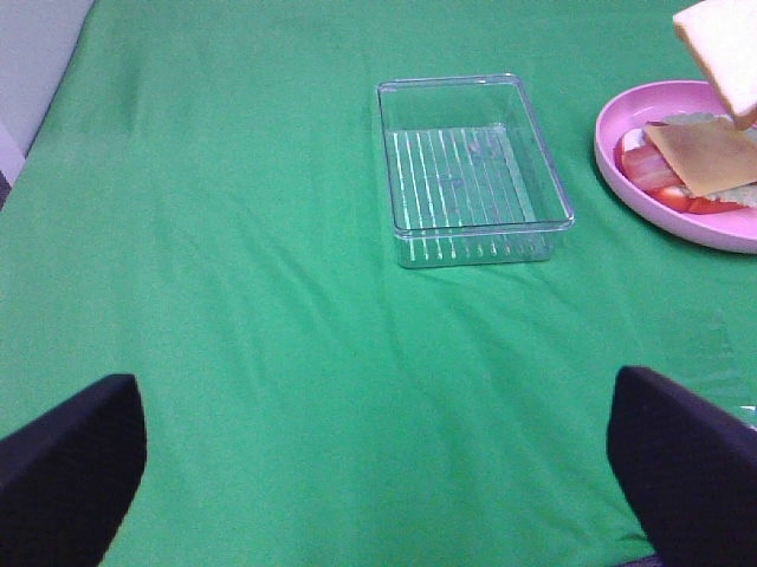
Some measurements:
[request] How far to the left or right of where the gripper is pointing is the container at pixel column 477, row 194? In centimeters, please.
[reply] right: 9.4 centimeters
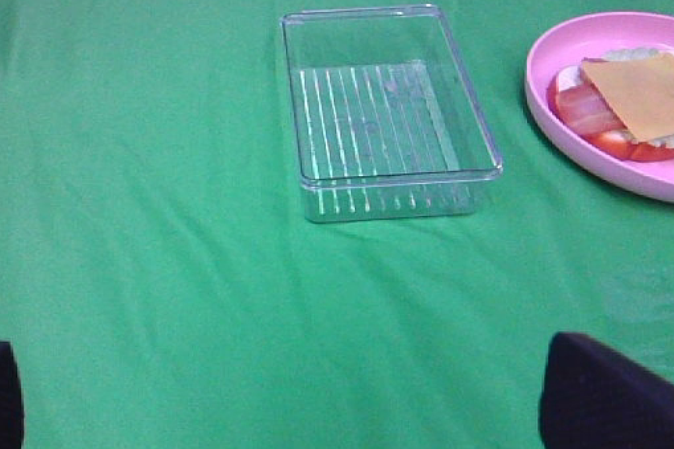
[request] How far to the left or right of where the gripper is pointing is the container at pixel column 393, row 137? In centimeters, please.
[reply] right: 9.4 centimeters
